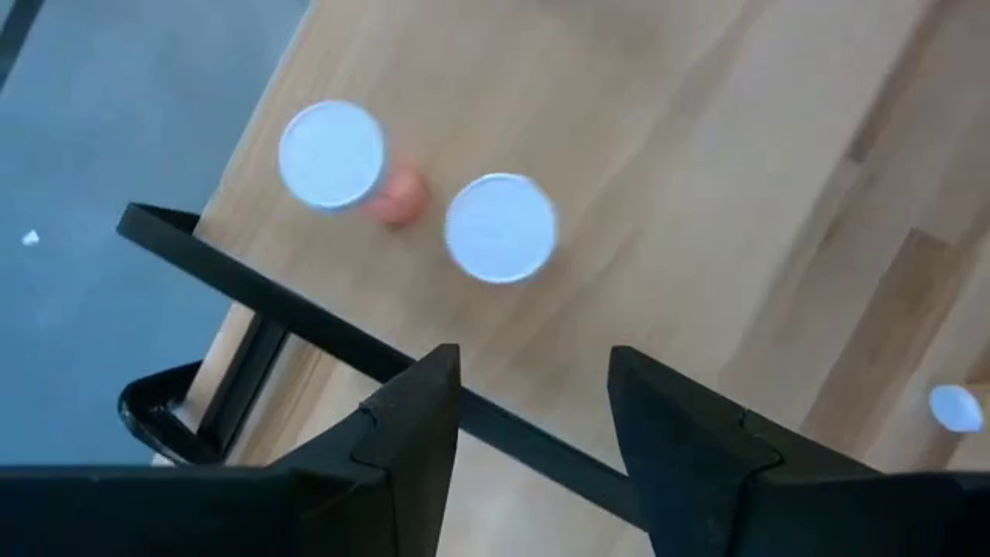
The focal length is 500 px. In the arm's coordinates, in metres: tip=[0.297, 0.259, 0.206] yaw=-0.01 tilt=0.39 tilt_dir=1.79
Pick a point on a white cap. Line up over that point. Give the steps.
White cap: pixel (331, 146)
Going straight down, the gripper lands at: (546, 342)
Error right in the picture: about -0.052 m
Error up in the picture: about 0.053 m
Picture right, in the arm's axes = (cos(yaw), sin(yaw)) = (cos(-0.01), sin(-0.01)) = (1.000, -0.010)
Picture up, in the arm's axes = (-sin(yaw), cos(yaw)) = (0.010, 1.000)
Move = error right * picture right + error up * picture up = -0.052 * (1.000, -0.010) + 0.053 * (0.010, 1.000) = (-0.051, 0.054) m
New position = tip + move = (0.297, 0.259) + (-0.051, 0.054) = (0.246, 0.313) m
Length of the move = sqrt((-0.051)^2 + 0.054^2) = 0.074 m
Lined up already (within 0.02 m)? 0.074 >= 0.02, so no
